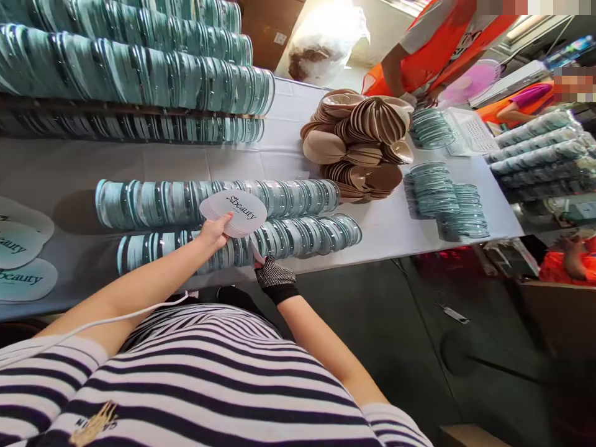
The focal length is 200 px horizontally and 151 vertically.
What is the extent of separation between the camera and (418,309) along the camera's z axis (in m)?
2.162

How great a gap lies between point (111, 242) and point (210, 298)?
0.885 metres

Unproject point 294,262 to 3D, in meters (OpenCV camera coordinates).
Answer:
(-0.018, 0.177, 0.696)

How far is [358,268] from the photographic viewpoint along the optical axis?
1.829 meters

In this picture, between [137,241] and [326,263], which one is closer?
[137,241]

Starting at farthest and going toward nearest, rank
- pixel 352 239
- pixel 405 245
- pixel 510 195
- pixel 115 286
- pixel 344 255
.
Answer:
pixel 510 195
pixel 405 245
pixel 344 255
pixel 352 239
pixel 115 286

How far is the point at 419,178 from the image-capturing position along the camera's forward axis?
1.101 metres

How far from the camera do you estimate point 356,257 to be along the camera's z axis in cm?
78.3

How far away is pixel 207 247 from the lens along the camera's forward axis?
0.380 metres

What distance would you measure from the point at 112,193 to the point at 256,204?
333 millimetres

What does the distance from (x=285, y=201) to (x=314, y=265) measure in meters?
0.317

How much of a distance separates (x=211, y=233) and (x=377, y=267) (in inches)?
71.78

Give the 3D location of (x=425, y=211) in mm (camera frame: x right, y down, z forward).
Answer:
(601, -81, 1060)

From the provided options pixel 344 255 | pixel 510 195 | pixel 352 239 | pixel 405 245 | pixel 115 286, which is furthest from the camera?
pixel 510 195

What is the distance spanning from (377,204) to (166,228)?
0.874 metres

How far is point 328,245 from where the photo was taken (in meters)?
0.640

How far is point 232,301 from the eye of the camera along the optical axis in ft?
3.772

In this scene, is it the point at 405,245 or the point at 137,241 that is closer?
the point at 137,241

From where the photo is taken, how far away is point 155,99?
1.417 ft

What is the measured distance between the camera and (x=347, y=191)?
2.541 feet

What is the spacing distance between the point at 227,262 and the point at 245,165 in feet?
1.593

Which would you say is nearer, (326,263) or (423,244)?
(326,263)

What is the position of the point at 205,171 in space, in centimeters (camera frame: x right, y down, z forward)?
(-32.4, -23.9, 63.0)
